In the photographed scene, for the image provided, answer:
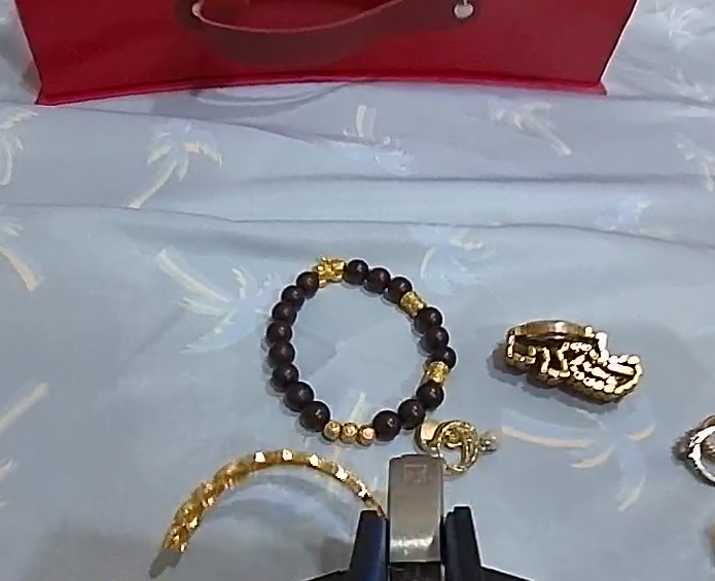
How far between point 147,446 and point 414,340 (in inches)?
3.45

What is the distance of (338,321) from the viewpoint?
20.2 centimetres

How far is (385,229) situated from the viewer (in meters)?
0.23

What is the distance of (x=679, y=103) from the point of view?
34.8cm

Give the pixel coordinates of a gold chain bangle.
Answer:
(219, 530)

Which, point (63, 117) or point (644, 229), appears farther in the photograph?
point (63, 117)

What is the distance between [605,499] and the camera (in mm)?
161

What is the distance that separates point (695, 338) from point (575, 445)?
0.07 meters

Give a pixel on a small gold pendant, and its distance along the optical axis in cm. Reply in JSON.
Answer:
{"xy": [461, 442], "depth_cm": 17.1}

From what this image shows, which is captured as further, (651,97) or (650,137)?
(651,97)

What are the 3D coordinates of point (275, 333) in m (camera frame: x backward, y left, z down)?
(-0.193, 0.025, 0.013)

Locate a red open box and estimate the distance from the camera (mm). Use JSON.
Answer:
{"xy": [327, 5], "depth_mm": 289}

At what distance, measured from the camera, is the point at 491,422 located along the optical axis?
17.8 cm

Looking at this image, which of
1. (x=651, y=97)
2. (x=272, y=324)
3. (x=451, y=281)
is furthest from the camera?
(x=651, y=97)

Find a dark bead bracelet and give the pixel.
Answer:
(358, 360)

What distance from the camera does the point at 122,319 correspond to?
197 mm

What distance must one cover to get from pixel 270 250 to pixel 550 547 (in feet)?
0.44

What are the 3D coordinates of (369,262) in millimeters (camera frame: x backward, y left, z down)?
(-220, -4, -10)

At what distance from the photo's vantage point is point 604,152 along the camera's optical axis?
0.966 ft

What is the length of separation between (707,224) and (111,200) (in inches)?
10.20

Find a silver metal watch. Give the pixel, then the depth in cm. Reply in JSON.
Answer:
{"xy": [415, 519], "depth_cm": 11.2}

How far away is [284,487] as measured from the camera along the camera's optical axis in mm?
160
